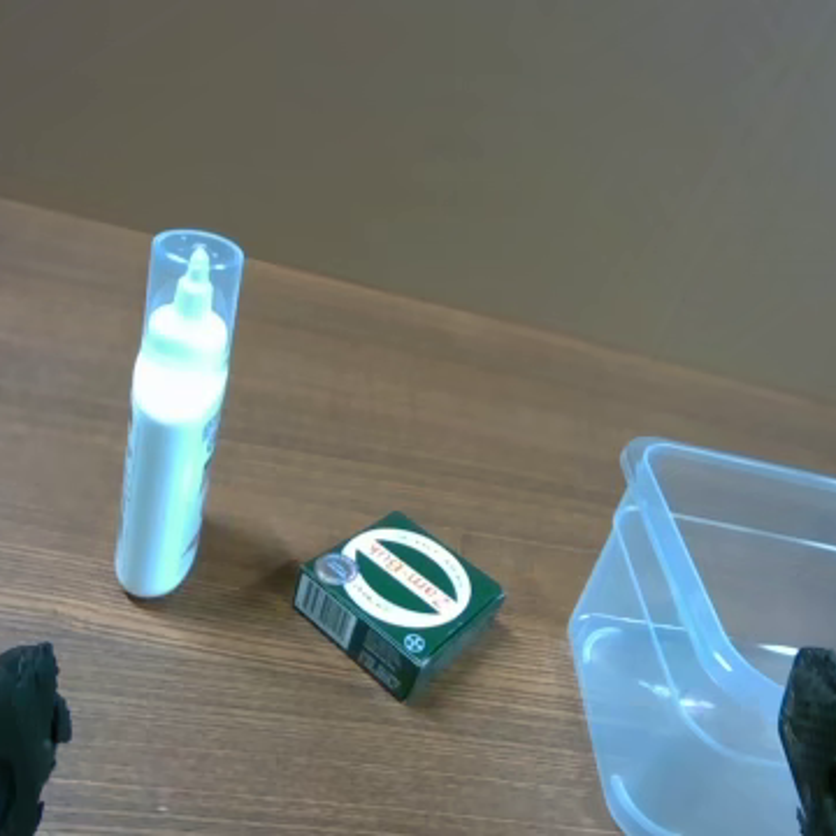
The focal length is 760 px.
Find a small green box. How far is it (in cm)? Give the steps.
Location: (395, 600)
Opposite edges: (339, 545), (459, 652)
Size in the image = √((459 − 339)² + (652 − 545)²) = 161 px
Actual size ≈ 6.5 cm
Depth = focal length × actual size ÷ size in the image = 760 × 6.5 ÷ 161 = 30.7 cm
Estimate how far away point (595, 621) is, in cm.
32.4
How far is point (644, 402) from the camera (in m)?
0.573
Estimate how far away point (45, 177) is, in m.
0.555
